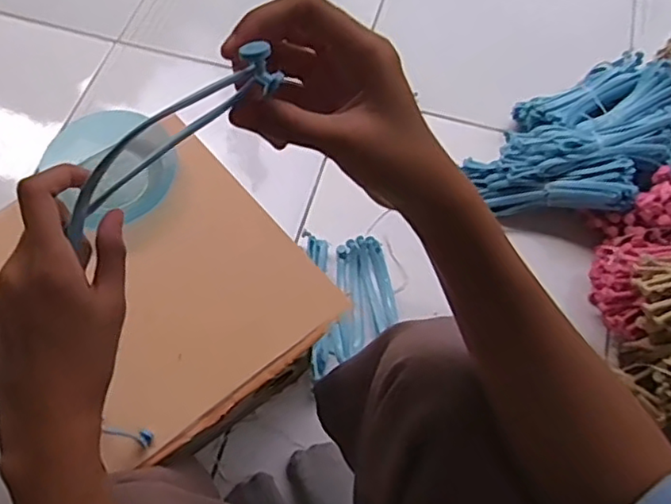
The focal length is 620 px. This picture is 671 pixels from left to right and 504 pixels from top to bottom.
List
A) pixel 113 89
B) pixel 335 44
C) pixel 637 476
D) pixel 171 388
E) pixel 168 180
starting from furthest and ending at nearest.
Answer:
pixel 113 89
pixel 168 180
pixel 171 388
pixel 637 476
pixel 335 44

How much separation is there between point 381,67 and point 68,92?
90.1cm

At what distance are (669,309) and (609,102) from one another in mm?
341

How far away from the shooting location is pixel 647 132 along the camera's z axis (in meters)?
0.809

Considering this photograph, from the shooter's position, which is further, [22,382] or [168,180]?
[168,180]

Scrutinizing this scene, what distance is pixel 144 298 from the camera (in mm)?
518

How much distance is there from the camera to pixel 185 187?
550 mm

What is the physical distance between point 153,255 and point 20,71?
2.252 feet

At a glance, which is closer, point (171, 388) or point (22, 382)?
point (22, 382)

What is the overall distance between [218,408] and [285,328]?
8.5 centimetres

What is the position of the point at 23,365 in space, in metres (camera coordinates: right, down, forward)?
(-0.147, 0.053, 0.272)

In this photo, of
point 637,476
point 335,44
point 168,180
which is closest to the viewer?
point 335,44

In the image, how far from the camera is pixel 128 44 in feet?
3.096

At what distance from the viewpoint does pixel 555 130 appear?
83.5 centimetres

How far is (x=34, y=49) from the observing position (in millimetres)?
975

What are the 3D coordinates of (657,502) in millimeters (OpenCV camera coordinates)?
(142, 113, 314)

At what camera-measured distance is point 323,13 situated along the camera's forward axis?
25.6 cm

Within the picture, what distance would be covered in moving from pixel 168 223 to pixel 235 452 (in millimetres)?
304

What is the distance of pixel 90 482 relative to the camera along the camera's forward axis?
0.277 m

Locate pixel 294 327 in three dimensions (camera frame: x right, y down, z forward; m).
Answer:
(-0.039, 0.062, 0.520)

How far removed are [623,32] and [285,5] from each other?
3.326 ft

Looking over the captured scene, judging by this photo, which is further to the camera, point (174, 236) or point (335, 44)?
point (174, 236)

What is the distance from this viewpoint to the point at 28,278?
0.268 metres
